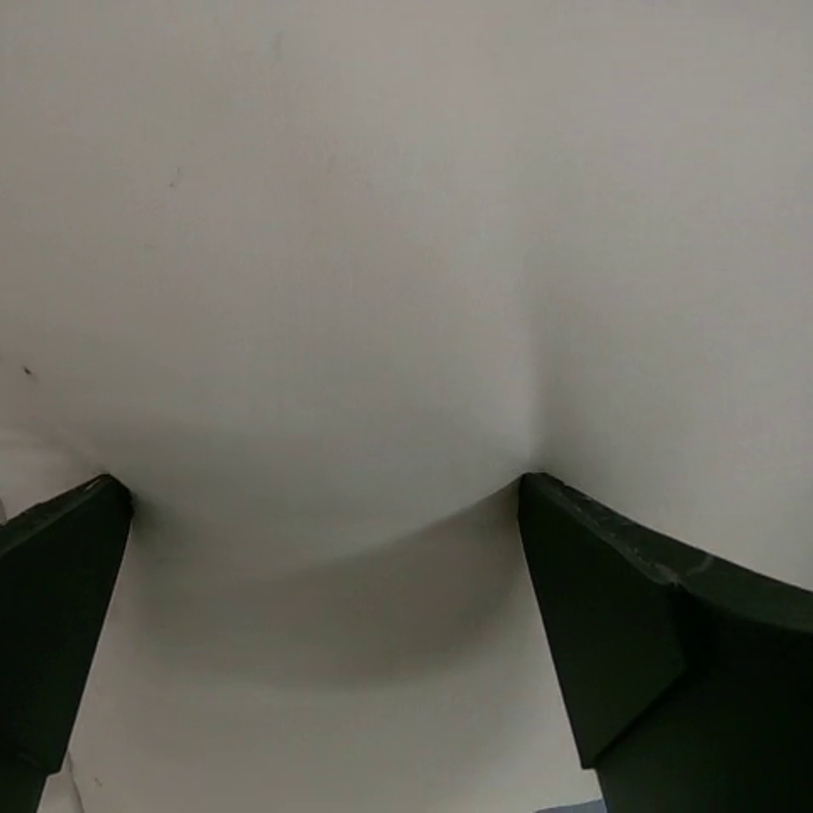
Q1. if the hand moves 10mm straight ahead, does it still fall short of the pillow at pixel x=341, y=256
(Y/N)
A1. Y

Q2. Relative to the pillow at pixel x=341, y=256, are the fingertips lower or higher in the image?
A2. lower

